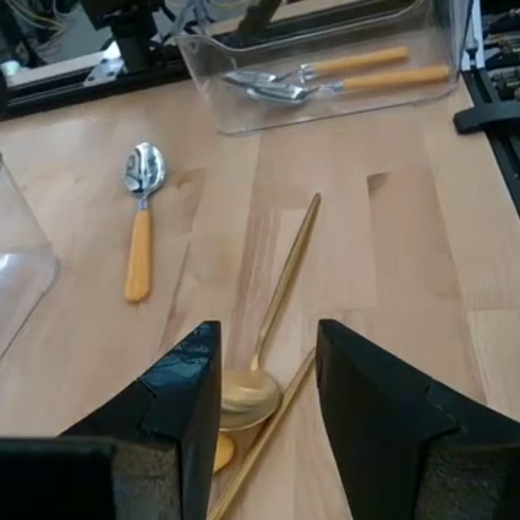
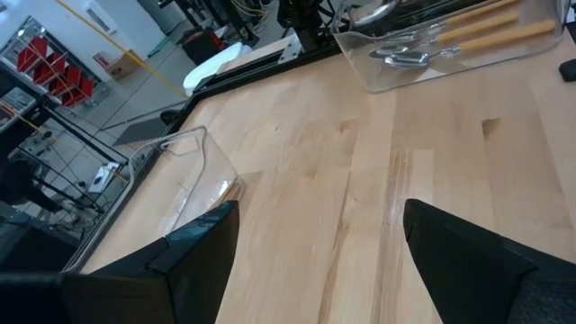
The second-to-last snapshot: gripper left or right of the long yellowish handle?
right
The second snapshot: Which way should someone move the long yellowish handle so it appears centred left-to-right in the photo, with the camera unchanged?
left
